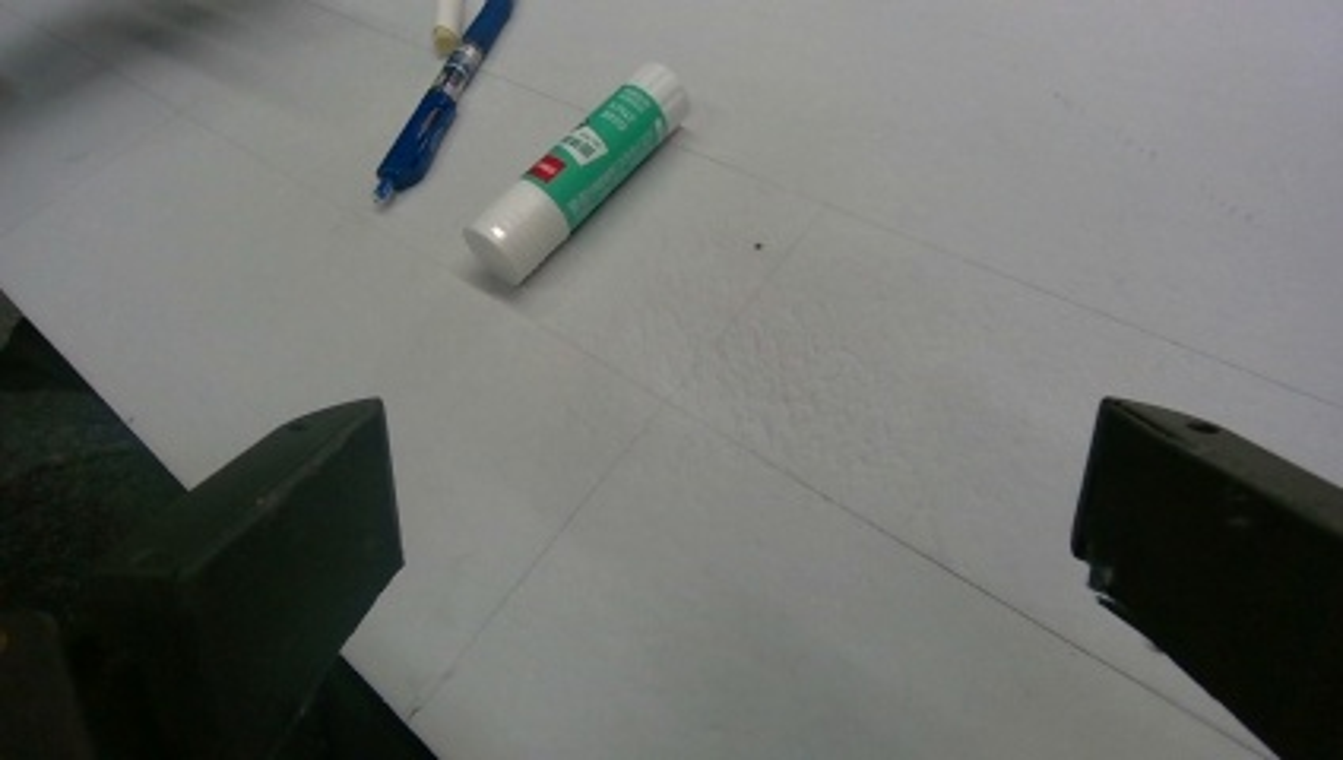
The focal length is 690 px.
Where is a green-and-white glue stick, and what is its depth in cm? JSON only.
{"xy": [578, 150], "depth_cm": 23.5}
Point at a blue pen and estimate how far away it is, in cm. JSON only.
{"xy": [432, 109], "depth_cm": 28.6}
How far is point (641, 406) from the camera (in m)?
0.208
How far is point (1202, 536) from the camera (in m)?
0.070
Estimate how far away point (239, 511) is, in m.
0.065
